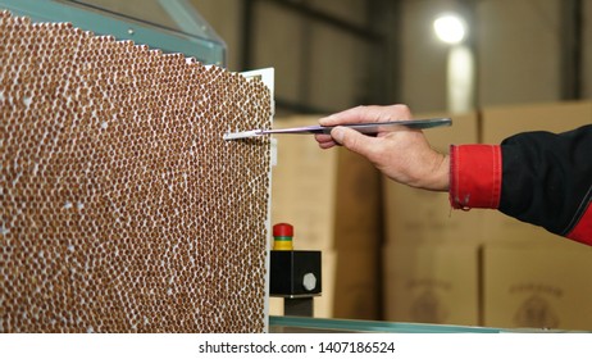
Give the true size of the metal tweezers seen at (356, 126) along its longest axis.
0.27 metres.
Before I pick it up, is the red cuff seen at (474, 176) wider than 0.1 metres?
No.
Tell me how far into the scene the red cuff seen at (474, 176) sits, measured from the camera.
1.32 metres.
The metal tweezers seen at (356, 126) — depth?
1.31 metres.
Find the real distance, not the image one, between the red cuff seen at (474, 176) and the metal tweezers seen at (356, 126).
0.15 metres.
